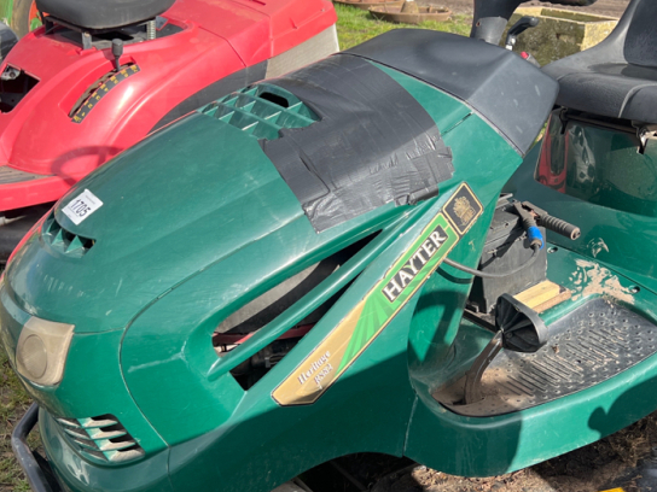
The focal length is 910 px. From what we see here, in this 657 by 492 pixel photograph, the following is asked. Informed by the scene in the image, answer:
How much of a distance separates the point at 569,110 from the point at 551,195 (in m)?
0.26

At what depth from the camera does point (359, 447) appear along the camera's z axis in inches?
72.4

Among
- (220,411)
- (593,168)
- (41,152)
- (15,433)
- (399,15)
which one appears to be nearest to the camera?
(220,411)

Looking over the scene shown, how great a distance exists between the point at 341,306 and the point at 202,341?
26cm

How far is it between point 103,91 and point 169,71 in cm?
26

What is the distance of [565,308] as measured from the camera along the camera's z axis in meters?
2.34

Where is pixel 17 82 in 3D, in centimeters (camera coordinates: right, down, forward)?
(-136, -72, 417)

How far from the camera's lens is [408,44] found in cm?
207

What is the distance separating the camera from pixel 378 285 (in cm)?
175

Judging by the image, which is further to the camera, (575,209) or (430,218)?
(575,209)

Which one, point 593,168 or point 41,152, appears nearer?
point 593,168

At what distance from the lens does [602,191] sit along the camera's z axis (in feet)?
8.29

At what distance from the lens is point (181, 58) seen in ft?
12.1

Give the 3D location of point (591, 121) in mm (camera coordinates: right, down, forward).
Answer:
(729, -347, 2504)

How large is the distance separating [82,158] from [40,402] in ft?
6.54

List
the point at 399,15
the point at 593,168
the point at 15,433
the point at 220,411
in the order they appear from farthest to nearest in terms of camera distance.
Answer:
the point at 399,15 → the point at 593,168 → the point at 15,433 → the point at 220,411

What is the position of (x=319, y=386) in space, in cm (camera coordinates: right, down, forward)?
(-2, 26, 171)

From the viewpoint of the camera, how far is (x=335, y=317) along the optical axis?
171 cm

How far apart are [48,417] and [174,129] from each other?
2.19 feet

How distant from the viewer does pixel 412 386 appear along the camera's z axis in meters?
1.87

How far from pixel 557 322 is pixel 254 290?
98 cm

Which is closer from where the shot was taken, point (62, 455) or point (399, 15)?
point (62, 455)

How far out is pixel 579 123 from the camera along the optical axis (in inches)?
100
